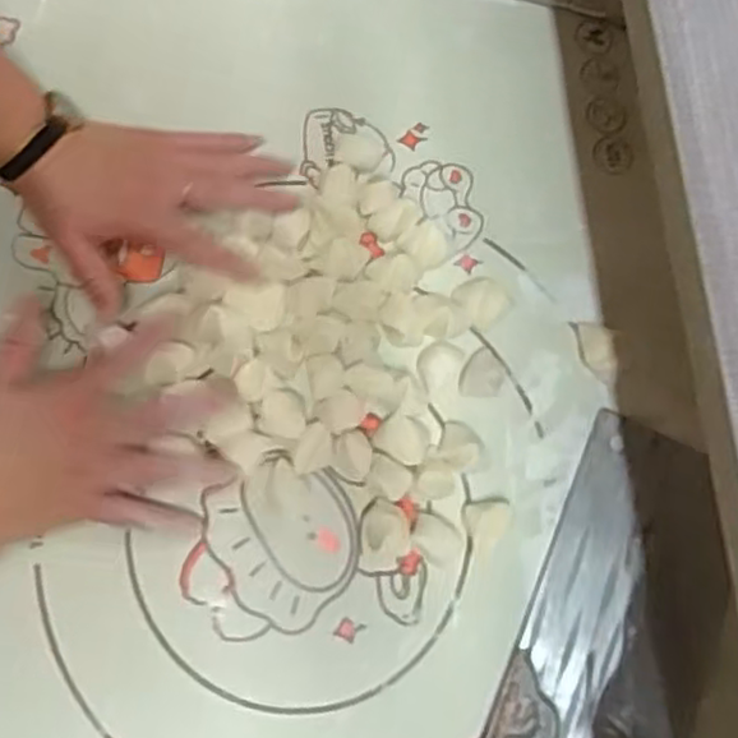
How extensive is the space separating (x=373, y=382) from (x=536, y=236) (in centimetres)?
14.1

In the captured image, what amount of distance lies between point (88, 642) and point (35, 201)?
0.251 m

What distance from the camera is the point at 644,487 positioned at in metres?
0.519

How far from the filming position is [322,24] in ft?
1.699

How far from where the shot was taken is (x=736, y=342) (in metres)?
0.343

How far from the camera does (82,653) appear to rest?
489mm

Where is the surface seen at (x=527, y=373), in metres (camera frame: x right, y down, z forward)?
(0.097, -0.002, 0.514)

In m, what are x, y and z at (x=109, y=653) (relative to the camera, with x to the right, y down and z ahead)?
(-0.147, 0.152, 0.490)

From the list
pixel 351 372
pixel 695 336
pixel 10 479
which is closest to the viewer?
pixel 695 336

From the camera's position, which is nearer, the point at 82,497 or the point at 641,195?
the point at 82,497

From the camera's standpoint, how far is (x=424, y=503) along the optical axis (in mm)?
502

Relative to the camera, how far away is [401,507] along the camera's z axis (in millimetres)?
498

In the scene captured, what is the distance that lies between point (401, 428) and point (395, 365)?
0.121ft

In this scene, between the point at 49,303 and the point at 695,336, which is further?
the point at 49,303

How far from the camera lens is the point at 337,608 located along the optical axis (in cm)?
50.2

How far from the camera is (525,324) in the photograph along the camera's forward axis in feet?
1.687

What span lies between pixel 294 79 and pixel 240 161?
75mm

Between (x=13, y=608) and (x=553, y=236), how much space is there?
38.6 centimetres

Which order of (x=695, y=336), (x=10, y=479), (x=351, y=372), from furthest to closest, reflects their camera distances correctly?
(x=351, y=372), (x=10, y=479), (x=695, y=336)

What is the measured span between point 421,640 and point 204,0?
0.423 m

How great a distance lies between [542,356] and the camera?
51.4cm

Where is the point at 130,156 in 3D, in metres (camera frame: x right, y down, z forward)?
(-0.143, -0.126, 0.457)

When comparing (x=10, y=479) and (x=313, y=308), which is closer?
(x=10, y=479)
